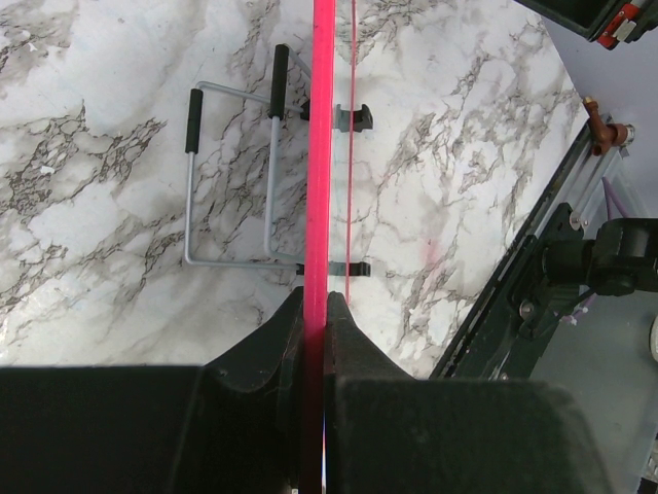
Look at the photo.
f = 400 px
the spot at (578,85) depth value (mm) = 662
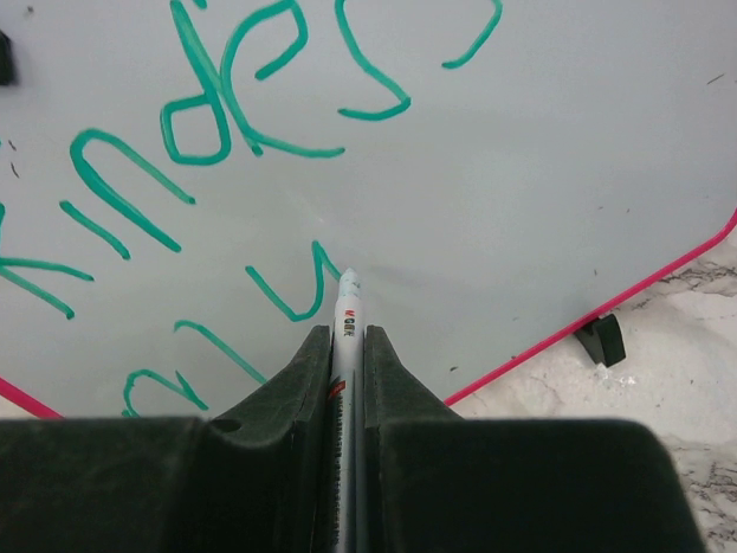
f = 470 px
the spot at (4,261) depth value (mm) = 155
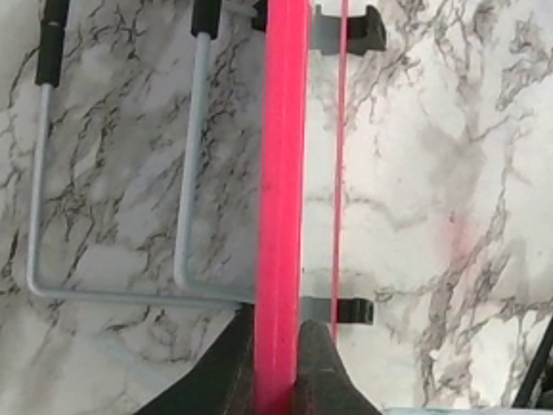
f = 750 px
the spot at (110,385) depth value (mm) = 345
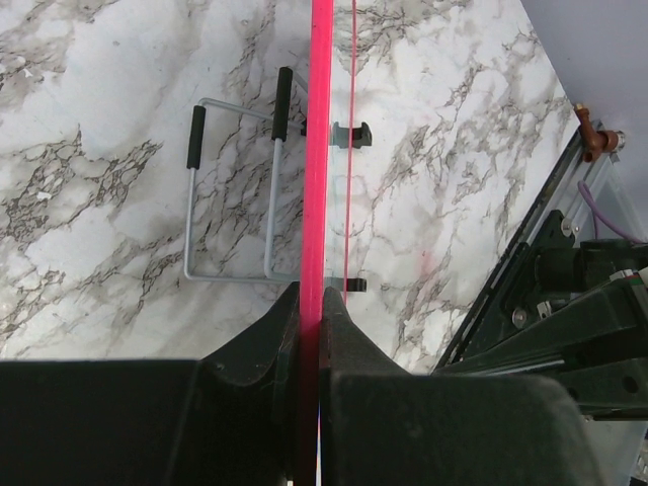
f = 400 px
the spot at (18,110) depth value (mm) = 271
